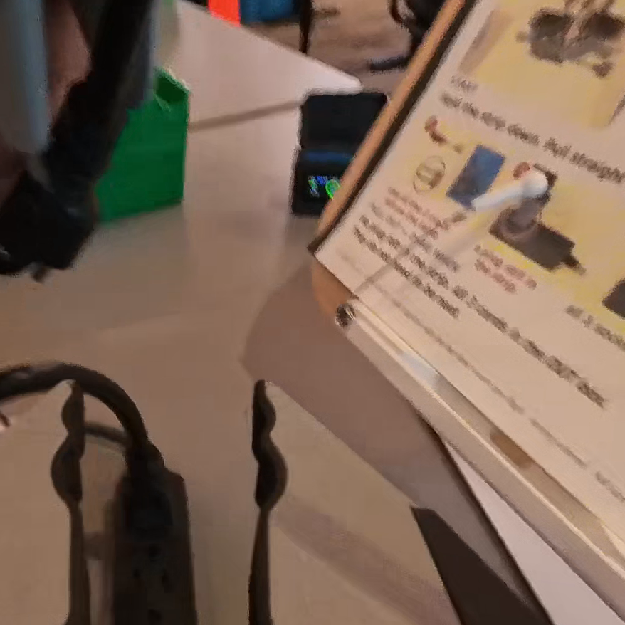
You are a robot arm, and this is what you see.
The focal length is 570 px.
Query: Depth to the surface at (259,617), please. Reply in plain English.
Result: The z-distance from the camera to the surface at (259,617) is 68 millimeters.
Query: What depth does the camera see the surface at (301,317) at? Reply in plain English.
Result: The camera sees the surface at (301,317) at a depth of 462 millimeters.
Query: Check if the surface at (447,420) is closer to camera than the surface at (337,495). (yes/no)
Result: no
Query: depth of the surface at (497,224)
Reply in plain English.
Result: Along the camera's viewing axis, the surface at (497,224) is 281 millimeters out.
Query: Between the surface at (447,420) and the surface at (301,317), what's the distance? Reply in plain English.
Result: Measured point to point, the surface at (447,420) and the surface at (301,317) are 227 millimeters apart.
